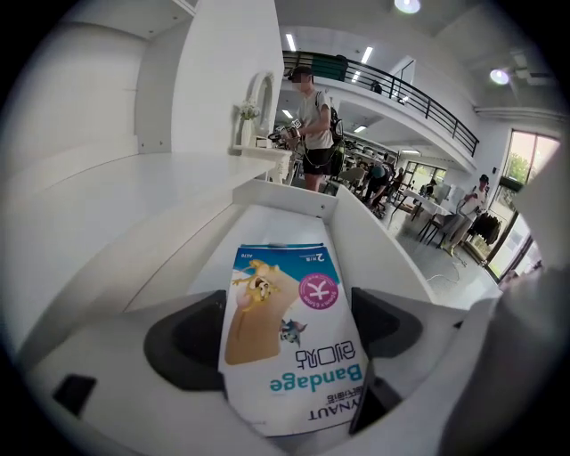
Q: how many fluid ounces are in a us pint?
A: there are 16 us fluid ounces in a us pint.
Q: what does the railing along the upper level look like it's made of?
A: dark painted metal
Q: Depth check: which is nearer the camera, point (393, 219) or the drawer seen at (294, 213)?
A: the drawer seen at (294, 213)
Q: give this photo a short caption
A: gripper holding bandages over a drawer
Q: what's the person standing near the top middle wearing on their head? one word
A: cap
